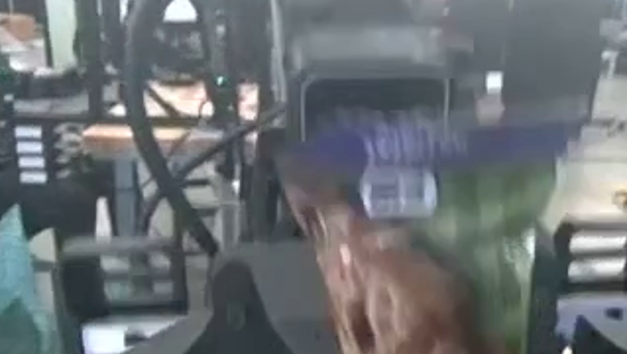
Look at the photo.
Q: Based on this photo, what's the distance between the surface at (12,101) and the surface at (228,292)?
A: roughly 1939 mm
Q: Along the viewing direction, how far away is the surface at (12,101)?
A: roughly 1913 mm
Q: Estimate the camera's range to the surface at (228,292).
A: roughly 184 mm
Q: What is the distance between the surface at (134,307) and the surface at (496,262), measured point to point?
A: roughly 141 mm
Q: What distance separates the surface at (451,229) from the camera?
A: roughly 93 mm
Q: i need the depth for the surface at (4,117)
A: roughly 1912 mm
Q: What is the distance between the camera and the surface at (496,262)?
A: roughly 94 mm
Q: Is it the case that the surface at (626,50) lies farther from the camera than the surface at (134,307)?
A: yes
